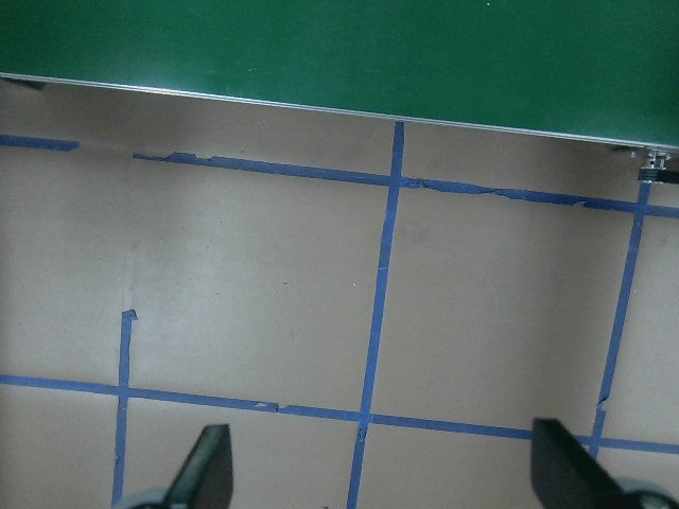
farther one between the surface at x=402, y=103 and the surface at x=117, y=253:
surface at x=117, y=253
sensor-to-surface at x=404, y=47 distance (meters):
0.386
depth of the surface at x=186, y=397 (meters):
0.500
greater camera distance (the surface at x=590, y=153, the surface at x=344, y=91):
surface at x=590, y=153
